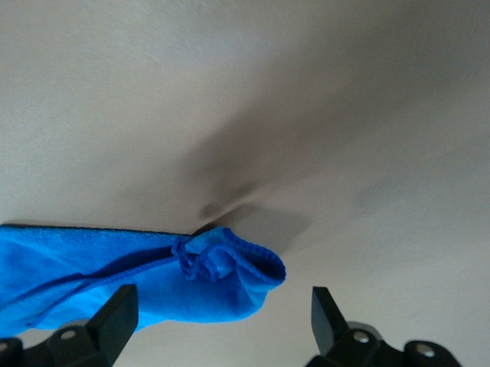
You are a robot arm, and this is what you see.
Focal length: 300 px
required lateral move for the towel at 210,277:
Left
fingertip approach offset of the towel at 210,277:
1.4in
